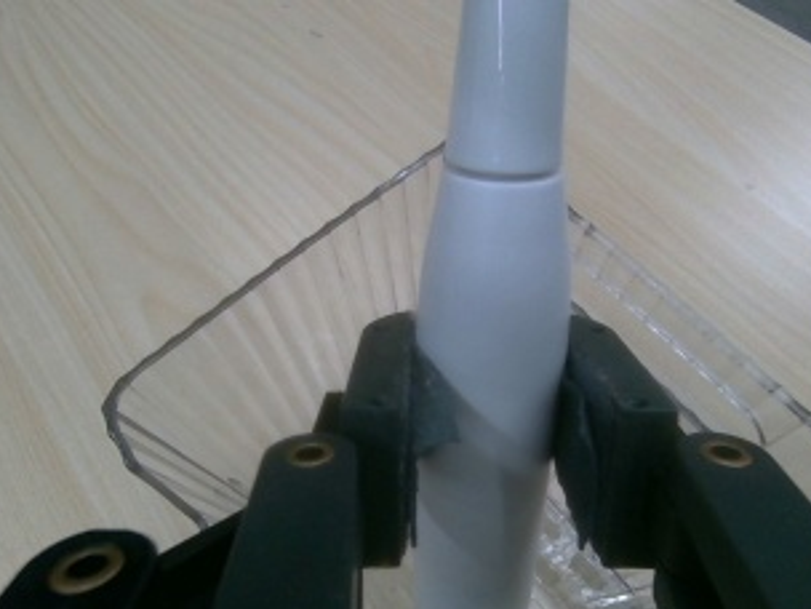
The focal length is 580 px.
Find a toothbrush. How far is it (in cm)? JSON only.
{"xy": [494, 300], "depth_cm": 8.2}
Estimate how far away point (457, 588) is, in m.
0.108
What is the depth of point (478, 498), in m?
0.094
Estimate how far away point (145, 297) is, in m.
0.238
